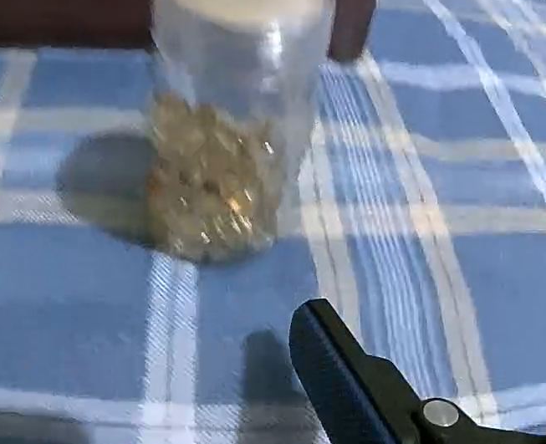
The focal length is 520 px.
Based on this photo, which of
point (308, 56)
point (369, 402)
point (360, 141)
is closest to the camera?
point (369, 402)

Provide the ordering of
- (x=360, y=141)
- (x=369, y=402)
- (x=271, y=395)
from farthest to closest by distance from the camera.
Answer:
(x=360, y=141)
(x=271, y=395)
(x=369, y=402)

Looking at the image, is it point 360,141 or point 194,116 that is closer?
point 194,116

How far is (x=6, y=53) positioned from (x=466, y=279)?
19.9 centimetres

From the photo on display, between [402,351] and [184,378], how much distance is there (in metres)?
0.06

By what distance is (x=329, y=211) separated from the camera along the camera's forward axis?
0.550 feet

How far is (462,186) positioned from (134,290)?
12.4cm

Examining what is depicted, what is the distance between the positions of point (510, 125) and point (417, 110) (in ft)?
0.16

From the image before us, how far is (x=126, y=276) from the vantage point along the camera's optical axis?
0.14 meters

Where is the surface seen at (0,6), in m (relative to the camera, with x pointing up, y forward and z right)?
(0.086, 0.171, -0.105)

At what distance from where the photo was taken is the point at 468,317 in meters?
0.15

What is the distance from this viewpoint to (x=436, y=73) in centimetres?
23.1

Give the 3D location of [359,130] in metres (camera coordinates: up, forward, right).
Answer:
(0.034, 0.195, 0.034)

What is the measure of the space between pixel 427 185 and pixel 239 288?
0.267ft

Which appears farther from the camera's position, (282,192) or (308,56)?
(282,192)

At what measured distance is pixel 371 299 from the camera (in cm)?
15.0

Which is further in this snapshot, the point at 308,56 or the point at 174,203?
the point at 174,203

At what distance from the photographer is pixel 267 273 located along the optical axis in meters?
0.15

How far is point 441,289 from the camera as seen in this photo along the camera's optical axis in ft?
0.51

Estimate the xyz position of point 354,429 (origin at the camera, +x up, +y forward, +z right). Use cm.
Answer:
(-3.7, 8.8, 1.7)

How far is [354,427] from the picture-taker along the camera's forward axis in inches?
3.46

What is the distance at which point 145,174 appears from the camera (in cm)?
16.4
